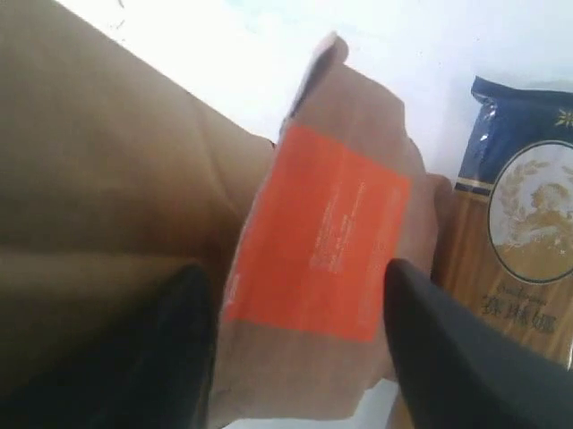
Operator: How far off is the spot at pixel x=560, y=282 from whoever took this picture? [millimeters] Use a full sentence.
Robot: From the lens, the spot at pixel x=560, y=282 is about 228 mm away.
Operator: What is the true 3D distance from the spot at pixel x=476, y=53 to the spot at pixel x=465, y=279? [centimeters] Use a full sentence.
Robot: The spot at pixel x=476, y=53 and the spot at pixel x=465, y=279 are 14.8 cm apart.
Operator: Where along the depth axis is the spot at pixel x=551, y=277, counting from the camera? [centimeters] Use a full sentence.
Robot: The estimated depth of the spot at pixel x=551, y=277 from the camera is 22.9 cm.
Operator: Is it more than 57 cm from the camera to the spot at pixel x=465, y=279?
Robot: no
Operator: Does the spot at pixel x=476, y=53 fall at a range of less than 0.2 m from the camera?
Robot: no
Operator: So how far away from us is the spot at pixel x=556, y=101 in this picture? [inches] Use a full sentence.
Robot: In camera coordinates, the spot at pixel x=556, y=101 has a depth of 10.0 in.
